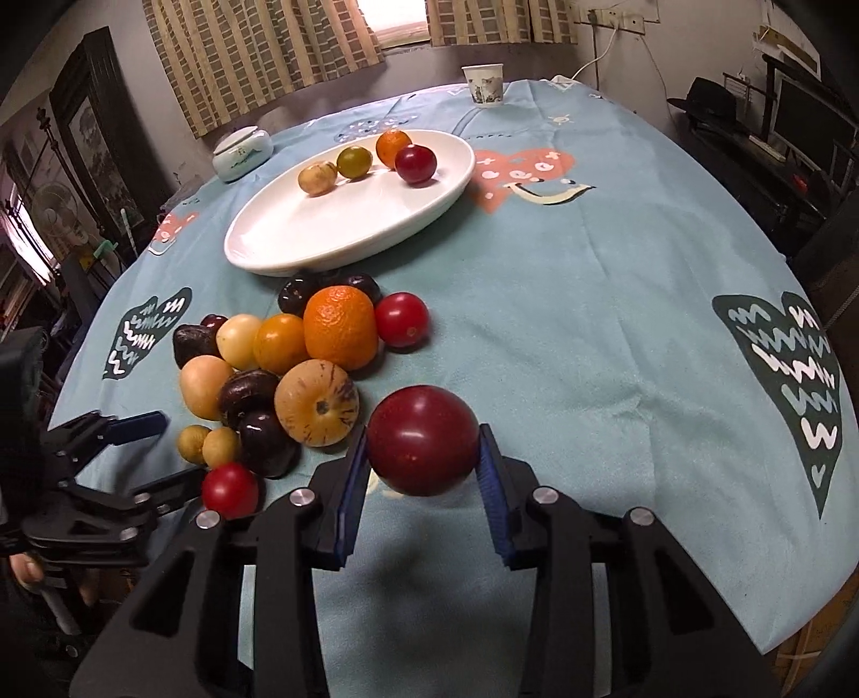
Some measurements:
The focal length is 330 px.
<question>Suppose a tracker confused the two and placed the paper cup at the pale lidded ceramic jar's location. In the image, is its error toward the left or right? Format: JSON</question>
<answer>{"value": "left"}</answer>
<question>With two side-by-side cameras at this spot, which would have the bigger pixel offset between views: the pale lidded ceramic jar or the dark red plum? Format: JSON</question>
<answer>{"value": "the dark red plum"}</answer>
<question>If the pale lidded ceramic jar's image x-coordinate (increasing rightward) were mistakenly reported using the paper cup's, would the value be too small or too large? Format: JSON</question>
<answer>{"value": "too large"}</answer>
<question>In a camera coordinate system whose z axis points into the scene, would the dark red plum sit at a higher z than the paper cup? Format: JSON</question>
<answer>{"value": "no"}</answer>
